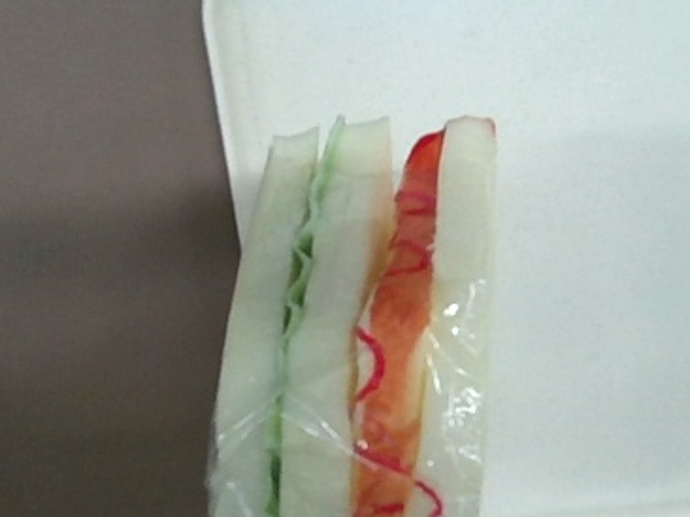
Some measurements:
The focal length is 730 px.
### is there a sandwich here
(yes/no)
yes

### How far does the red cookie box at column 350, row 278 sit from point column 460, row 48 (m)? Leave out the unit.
not in the image

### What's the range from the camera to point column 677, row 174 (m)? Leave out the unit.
0.276

